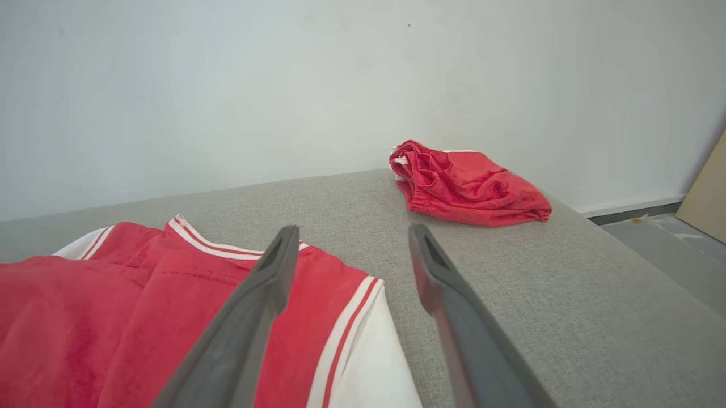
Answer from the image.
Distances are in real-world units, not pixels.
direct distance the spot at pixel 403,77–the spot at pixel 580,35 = 37 cm
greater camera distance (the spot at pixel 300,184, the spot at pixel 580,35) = the spot at pixel 580,35
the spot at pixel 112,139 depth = 49 cm
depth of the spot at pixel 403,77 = 52 cm
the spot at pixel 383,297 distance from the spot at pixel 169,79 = 50 cm
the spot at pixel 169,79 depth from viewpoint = 46 cm
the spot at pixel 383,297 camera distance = 21 cm
